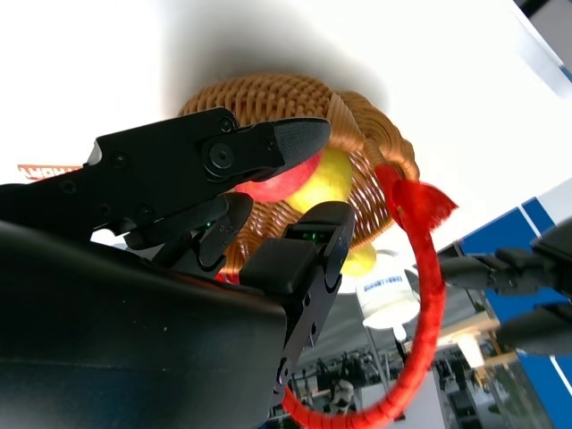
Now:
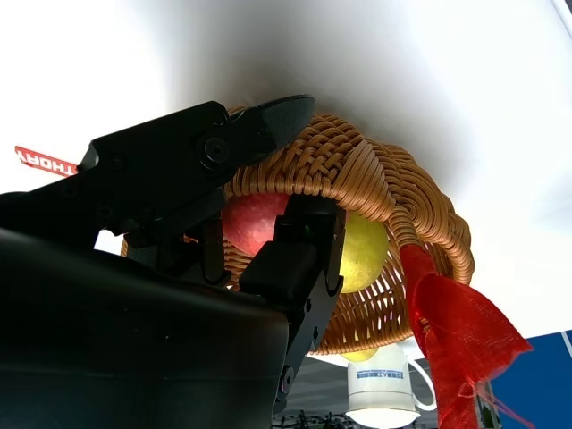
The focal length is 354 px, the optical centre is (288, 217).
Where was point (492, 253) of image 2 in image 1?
[449, 153]
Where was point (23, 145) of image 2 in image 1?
[26, 162]
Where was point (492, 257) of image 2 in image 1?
[449, 157]
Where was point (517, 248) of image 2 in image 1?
[467, 142]
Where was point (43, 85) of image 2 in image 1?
[38, 99]
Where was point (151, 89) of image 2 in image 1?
[137, 79]
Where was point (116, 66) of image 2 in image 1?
[103, 65]
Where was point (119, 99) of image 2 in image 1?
[109, 95]
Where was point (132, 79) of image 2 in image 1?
[119, 73]
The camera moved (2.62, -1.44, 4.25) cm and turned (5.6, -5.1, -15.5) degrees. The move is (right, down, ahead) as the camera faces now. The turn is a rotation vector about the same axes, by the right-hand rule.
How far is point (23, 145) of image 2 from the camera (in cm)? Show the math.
Match in image 1: (26, 162)
Lens distortion: small
With the camera's turn undone = (26, 162) rotated by (-5.6, 5.1, 15.5) degrees = (93, 140)
Shift in x = 93 − 23 = 70 px
Pixels from centre = 93 − 288 = -195 px
Depth = (focal length × move right − pixels from centre × move ahead) / shift = (354 × 2.62 − (-195) × 4.25) / 70 = (927.48 − (-828.75)) / 70 = 1756.23 / 70 = 25.1 cm
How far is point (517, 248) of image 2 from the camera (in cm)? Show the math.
Match in image 1: (467, 142)
Lens distortion: small
With the camera's turn undone = (467, 142) rotated by (-5.6, 5.1, 15.5) degrees = (516, 231)
Shift in y = 231 − 248 = -17 px
Pixels from centre = 231 − 217 = 14 px
Depth = (focal length × move down − pixels from centre × move ahead) / shift = (354 × (-1.44) − 14 × 4.25) / (-17) = (-509.76 − 59.5) / (-17) = -569.26 / (-17) = 33.5 cm
